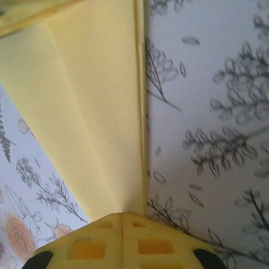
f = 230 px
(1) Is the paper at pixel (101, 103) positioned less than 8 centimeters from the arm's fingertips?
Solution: Yes
